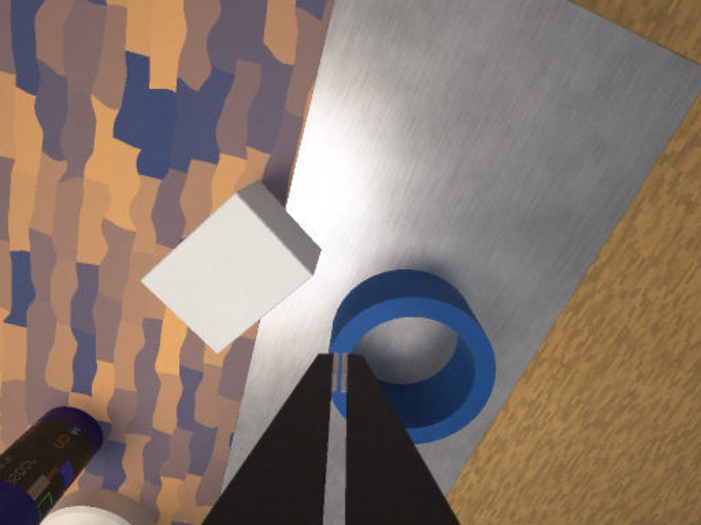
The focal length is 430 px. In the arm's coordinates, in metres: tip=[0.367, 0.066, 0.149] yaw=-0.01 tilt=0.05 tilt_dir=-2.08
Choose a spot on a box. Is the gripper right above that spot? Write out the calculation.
Box: pixel (236, 267)
Where the gripper would land: (348, 270)
Error right in the picture ≈ -0.059 m
Error up in the picture ≈ 0.017 m
Picture right, in the arm's axes = (cos(yaw), sin(yaw)) = (cos(-0.01), sin(-0.01)) = (1.000, -0.010)
Picture up, in the arm's axes = (-sin(yaw), cos(yaw)) = (0.010, 1.000)
Move = error right * picture right + error up * picture up = -0.059 * (1.000, -0.010) + 0.017 * (0.010, 1.000) = (-0.059, 0.018) m
New position = tip + move = (0.367, 0.066) + (-0.059, 0.018) = (0.308, 0.084) m
Length of the move = sqrt((-0.059)^2 + 0.018^2) = 0.062 m
Lined up (within 0.02 m)? 0.062 >= 0.02, so no
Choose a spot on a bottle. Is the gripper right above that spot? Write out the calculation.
Bottle: pixel (45, 464)
Where the gripper would land: (348, 270)
Error right in the picture ≈ -0.189 m
Error up in the picture ≈ -0.125 m
Picture right, in the arm's axes = (cos(yaw), sin(yaw)) = (cos(-0.01), sin(-0.01)) = (1.000, -0.010)
Picture up, in the arm's axes = (-sin(yaw), cos(yaw)) = (0.010, 1.000)
Move = error right * picture right + error up * picture up = -0.189 * (1.000, -0.010) + (-0.125) * (0.010, 1.000) = (-0.190, -0.123) m
New position = tip + move = (0.367, 0.066) + (-0.190, -0.123) = (0.177, -0.057) m
Length of the move = sqrt((-0.190)^2 + (-0.123)^2) = 0.226 m
Lined up (within 0.02 m)? 0.226 >= 0.02, so no
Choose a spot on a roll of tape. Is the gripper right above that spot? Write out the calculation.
Roll of tape: pixel (449, 386)
Where the gripper would land: (348, 270)
Error right in the picture ≈ 0.071 m
Error up in the picture ≈ -0.069 m
Picture right, in the arm's axes = (cos(yaw), sin(yaw)) = (cos(-0.01), sin(-0.01)) = (1.000, -0.010)
Picture up, in the arm's axes = (-sin(yaw), cos(yaw)) = (0.010, 1.000)
Move = error right * picture right + error up * picture up = 0.071 * (1.000, -0.010) + (-0.069) * (0.010, 1.000) = (0.070, -0.070) m
New position = tip + move = (0.367, 0.066) + (0.070, -0.070) = (0.437, -0.004) m
Length of the move = sqrt(0.070^2 + (-0.070)^2) = 0.099 m
Lined up (within 0.02 m)? 0.099 >= 0.02, so no
